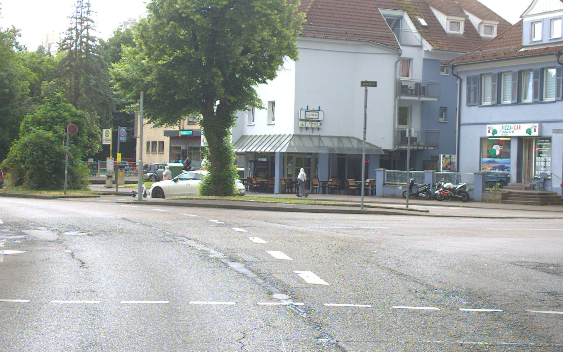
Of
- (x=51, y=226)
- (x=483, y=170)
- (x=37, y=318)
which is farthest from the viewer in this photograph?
(x=483, y=170)

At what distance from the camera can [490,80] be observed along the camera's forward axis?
175 ft

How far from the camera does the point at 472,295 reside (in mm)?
11873

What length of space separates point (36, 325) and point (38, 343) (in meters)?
0.86

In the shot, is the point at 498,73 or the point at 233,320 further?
the point at 498,73

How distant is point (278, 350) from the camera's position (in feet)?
26.2

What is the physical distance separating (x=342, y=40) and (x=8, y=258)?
4360cm

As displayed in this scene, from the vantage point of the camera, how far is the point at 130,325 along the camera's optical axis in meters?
8.98

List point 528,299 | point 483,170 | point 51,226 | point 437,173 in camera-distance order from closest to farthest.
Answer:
point 528,299, point 51,226, point 437,173, point 483,170

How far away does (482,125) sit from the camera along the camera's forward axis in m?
53.6

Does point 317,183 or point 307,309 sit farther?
point 317,183

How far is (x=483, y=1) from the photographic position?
217ft

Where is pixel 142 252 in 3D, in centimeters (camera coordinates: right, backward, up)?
(-218, -1605, -127)

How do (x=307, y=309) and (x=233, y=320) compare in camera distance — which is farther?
(x=307, y=309)

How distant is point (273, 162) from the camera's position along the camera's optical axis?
63336mm

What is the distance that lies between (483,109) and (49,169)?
23443mm

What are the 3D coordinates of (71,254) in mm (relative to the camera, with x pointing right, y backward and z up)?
(-3266, -15804, -1276)

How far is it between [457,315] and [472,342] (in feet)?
4.91

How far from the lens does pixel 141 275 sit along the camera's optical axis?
42.2 ft

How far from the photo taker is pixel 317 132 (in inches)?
2238

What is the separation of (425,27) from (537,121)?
13.6m

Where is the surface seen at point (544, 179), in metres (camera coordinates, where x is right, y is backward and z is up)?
(13.01, -49.32, -0.36)

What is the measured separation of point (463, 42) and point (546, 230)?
117ft
